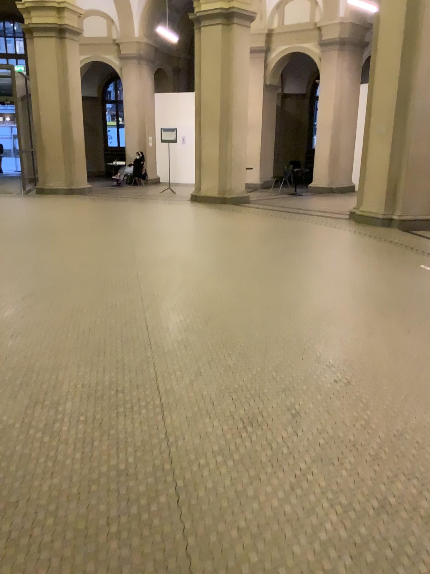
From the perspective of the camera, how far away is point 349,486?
199 cm

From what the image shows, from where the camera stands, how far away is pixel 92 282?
474cm

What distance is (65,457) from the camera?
7.07 ft

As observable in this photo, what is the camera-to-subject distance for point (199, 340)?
11.3ft

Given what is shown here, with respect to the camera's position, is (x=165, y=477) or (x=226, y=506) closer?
(x=226, y=506)

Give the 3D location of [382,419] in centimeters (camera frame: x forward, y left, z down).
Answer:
(249, -88, 72)

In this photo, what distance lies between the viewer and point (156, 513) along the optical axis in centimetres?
183

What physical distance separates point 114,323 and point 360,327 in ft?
6.36

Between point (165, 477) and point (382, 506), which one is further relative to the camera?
point (165, 477)

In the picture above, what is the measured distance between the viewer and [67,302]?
165 inches

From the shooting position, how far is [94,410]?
2.54 m

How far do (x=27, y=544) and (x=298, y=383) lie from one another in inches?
66.1

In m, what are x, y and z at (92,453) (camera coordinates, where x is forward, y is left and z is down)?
(2.19, 0.56, 0.79)

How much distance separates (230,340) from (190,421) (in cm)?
106

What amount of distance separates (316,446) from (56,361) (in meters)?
1.75

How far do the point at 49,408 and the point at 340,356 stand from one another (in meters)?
1.87

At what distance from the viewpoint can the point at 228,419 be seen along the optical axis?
2473 millimetres

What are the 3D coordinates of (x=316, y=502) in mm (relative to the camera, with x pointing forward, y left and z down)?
(1892, -404, 879)

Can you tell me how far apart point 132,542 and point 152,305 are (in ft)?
8.46

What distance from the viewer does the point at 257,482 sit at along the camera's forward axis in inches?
78.8
